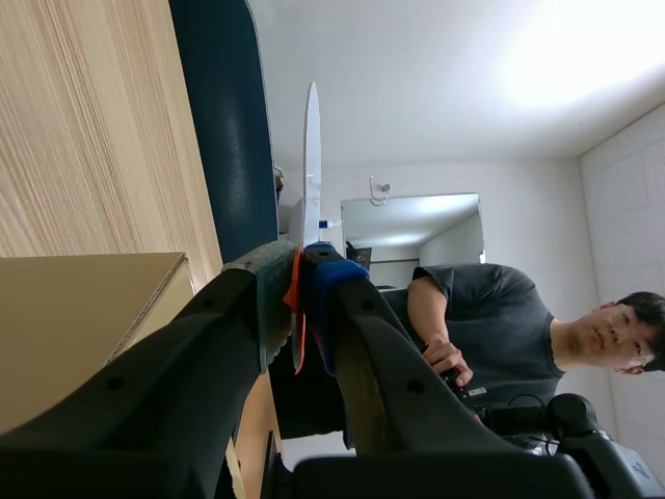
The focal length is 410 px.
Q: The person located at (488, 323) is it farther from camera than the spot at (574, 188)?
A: no
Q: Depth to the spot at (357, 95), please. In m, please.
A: about 1.901 metres
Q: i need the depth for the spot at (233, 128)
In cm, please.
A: about 55.4 centimetres
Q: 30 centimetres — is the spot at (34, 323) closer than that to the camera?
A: yes
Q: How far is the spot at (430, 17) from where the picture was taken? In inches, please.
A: about 55.0 inches
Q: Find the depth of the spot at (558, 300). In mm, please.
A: about 2694 millimetres
